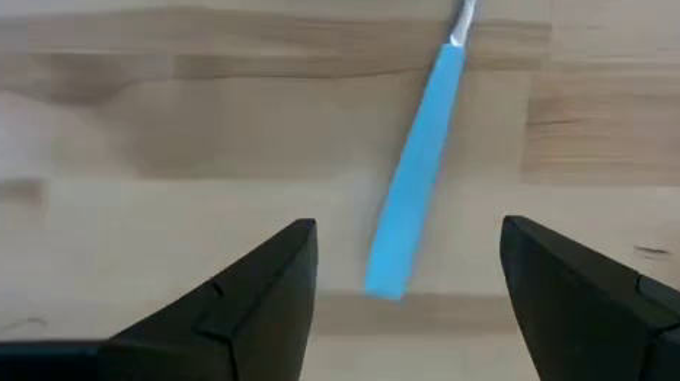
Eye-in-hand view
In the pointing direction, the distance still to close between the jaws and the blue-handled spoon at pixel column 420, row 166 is 0.055 m.
